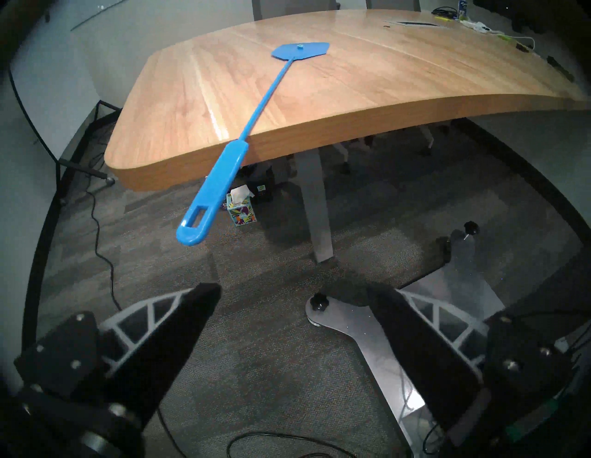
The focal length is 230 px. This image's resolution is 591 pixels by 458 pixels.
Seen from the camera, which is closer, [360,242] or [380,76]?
[380,76]

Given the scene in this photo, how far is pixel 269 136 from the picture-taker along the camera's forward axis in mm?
227

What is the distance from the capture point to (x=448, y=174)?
3.908ft

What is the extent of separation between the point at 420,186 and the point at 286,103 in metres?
1.140

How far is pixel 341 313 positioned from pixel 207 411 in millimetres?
563

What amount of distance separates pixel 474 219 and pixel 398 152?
597mm

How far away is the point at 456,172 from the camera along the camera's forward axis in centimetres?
119.6

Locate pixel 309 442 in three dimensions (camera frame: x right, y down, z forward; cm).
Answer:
(4.8, 66.1, 58.4)

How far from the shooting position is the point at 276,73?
1.063 feet

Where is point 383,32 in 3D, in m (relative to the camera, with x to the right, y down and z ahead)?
(0.228, -0.492, 0.485)

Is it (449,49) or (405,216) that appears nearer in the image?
(449,49)

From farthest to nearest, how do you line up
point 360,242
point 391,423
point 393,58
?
point 360,242
point 391,423
point 393,58

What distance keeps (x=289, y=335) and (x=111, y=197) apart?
4.925 feet

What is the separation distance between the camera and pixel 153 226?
1.183m

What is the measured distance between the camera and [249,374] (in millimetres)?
726

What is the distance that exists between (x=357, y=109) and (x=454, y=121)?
1.814m

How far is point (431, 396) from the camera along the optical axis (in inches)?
2.45

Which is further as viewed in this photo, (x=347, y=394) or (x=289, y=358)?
(x=289, y=358)

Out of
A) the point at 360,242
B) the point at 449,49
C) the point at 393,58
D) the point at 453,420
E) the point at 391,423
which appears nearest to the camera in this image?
the point at 453,420

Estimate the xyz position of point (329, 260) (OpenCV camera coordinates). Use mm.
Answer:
(154, 144, 954)

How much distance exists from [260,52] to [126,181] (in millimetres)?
386

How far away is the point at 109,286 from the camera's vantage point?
0.981 m

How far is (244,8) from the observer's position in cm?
194.6
